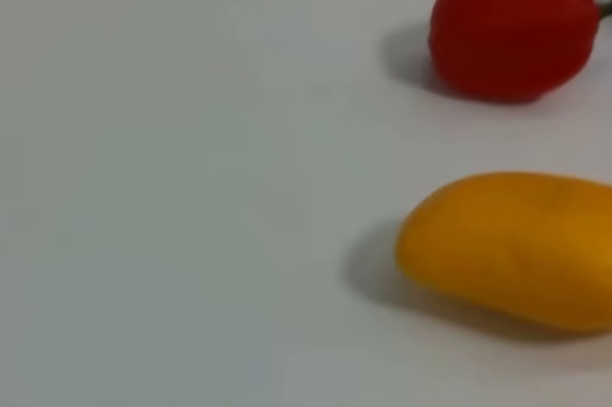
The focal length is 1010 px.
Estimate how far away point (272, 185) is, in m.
0.50
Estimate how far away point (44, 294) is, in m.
0.46
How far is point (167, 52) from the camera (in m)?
0.57
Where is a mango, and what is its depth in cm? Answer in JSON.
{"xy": [569, 254], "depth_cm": 39.3}
